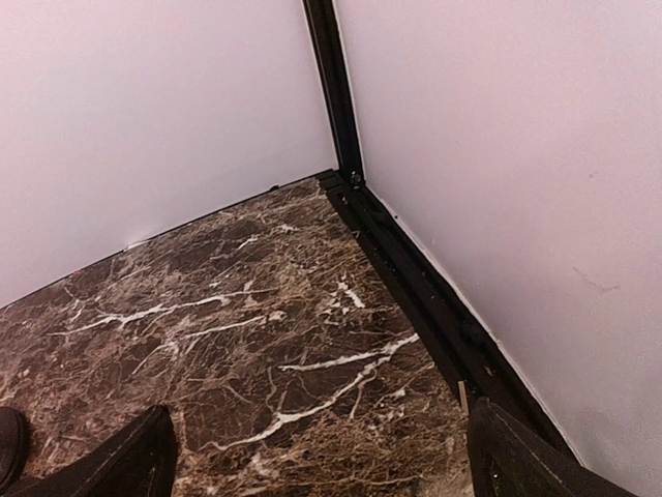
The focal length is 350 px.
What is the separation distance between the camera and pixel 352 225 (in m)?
0.41

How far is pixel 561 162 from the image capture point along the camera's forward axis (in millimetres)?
160

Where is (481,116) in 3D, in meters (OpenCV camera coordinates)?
(0.110, -0.091, 0.215)

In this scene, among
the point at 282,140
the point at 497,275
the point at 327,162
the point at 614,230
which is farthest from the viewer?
the point at 327,162

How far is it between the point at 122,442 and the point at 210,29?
44.4cm

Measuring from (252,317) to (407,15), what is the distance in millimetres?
303

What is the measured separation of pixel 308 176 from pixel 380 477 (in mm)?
433

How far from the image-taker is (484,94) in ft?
0.66

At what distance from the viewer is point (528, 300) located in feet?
0.77

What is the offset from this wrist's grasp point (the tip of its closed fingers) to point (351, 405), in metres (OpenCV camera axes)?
(0.022, 0.064, 0.154)

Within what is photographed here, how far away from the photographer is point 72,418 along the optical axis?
270mm

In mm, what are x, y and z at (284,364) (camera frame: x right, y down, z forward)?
(-31, 96, 285)

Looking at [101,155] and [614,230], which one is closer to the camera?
[614,230]

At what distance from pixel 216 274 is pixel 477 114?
30.6cm

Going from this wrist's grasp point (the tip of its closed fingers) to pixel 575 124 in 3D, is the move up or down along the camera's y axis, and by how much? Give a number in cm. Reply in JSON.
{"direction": "up", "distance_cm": 11.5}

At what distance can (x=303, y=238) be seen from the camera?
40.2cm

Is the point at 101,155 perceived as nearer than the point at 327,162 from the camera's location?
Yes

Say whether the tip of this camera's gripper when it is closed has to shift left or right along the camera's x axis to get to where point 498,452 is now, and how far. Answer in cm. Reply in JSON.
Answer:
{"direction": "right", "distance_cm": 4.6}

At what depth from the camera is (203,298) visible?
0.36 m

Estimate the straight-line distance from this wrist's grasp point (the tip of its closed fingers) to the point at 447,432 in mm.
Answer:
168

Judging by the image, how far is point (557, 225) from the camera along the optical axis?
7.13 inches

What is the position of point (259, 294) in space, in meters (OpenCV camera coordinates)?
(-0.063, 0.045, 0.350)

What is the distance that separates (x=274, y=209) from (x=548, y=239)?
1.105 ft

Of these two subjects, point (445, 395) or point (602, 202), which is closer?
point (602, 202)

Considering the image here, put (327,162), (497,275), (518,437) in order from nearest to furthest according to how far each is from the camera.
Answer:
(518,437), (497,275), (327,162)

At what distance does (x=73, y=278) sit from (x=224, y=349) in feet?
1.06

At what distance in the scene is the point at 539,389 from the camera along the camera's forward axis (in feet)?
0.80
